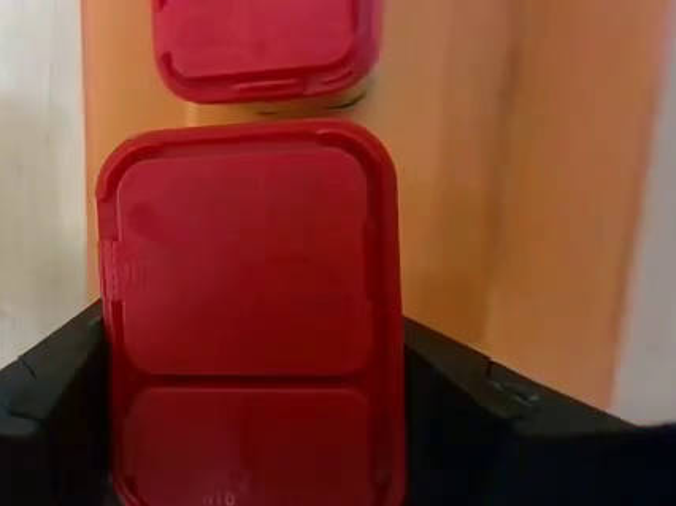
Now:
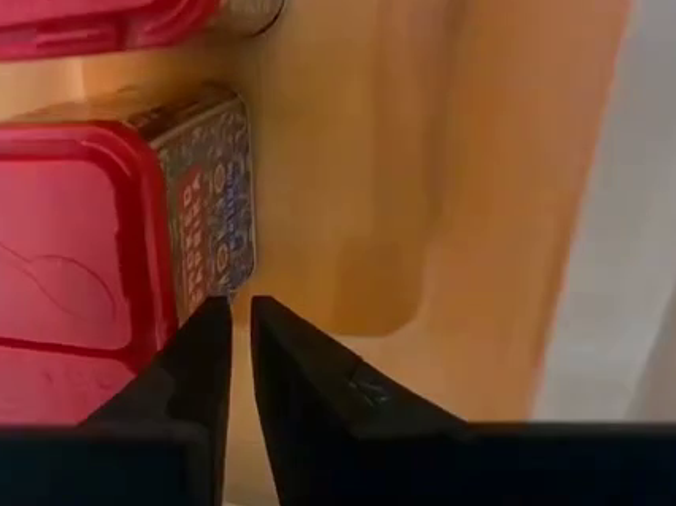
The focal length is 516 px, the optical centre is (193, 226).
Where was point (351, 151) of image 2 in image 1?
[423, 201]
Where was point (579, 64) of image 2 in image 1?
[612, 134]
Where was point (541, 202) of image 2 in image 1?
[589, 246]
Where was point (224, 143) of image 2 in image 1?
hidden
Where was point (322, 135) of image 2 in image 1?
[399, 188]
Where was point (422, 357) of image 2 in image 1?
hidden
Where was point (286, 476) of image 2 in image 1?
on the gripper
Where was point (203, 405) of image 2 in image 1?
on the gripper
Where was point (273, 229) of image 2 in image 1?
hidden
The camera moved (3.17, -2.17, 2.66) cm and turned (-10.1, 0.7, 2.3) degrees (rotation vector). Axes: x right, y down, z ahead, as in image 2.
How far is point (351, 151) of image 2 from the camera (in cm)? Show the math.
Same point in image 1: (423, 201)
Lens distortion: small
Without the rotation = (423, 201) rotated by (10.1, -0.7, -2.3) degrees = (418, 99)
Parallax in x = 418 − 351 = 67 px
Pixels from centre = 418 − 193 = 225 px
Depth = (focal length × move right − pixels from centre × move ahead) ÷ parallax = (516 × 3.17 − 225 × 2.66) ÷ 67 = (1635.72 − 598.5) ÷ 67 = 1037.22 ÷ 67 = 15.5 cm
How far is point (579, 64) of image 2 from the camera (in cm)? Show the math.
Same point in image 1: (612, 134)
Lens distortion: small
Without the rotation = (612, 134) rotated by (10.1, -0.7, -2.3) degrees = (617, 20)
Parallax in y = 20 − 64 = -44 px
Pixels from centre = 20 − 226 = -206 px
Depth = (focal length × move down − pixels from centre × move ahead) ÷ parallax = (516 × (-2.17) − (-206) × 2.66) ÷ (-44) = (-1119.72 − (-547.96)) ÷ (-44) = -571.76 ÷ (-44) = 13.0 cm
